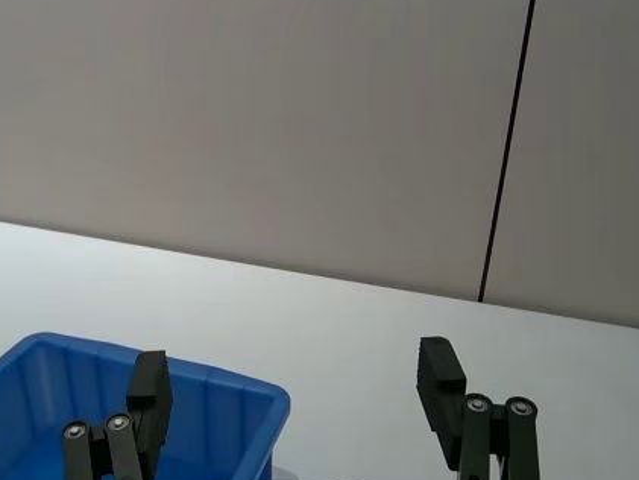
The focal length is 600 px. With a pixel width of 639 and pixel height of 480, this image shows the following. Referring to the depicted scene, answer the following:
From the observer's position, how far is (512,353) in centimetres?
51.0

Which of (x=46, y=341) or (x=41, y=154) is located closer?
(x=46, y=341)

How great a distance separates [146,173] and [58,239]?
0.131 meters

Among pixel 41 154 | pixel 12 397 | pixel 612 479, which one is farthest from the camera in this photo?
pixel 41 154

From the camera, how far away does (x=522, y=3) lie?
0.469 m

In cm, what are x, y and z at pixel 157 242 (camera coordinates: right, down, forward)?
(-17.8, 0.2, 64.5)

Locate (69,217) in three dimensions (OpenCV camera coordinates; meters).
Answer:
(-0.285, -0.025, 0.660)

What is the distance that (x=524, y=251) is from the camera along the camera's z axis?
0.555m

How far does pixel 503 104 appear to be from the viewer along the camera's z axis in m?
0.505

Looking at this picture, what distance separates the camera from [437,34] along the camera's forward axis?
0.493m

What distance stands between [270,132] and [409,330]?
0.220 meters

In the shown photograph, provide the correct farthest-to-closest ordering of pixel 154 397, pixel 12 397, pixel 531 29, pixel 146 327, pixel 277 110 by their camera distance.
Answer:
pixel 277 110 → pixel 146 327 → pixel 531 29 → pixel 12 397 → pixel 154 397

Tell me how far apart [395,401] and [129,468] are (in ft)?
1.126

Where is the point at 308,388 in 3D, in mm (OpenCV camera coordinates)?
(-9, 112, 459)

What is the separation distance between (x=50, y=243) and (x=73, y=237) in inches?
0.99

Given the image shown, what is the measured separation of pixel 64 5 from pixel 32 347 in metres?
0.351

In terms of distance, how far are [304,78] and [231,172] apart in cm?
12.2

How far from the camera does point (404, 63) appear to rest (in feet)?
1.670

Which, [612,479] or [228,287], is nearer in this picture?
[612,479]

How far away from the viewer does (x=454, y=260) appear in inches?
22.64

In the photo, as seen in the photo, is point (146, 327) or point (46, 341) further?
point (146, 327)

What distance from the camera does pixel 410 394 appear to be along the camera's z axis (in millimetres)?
459

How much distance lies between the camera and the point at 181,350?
0.489 meters
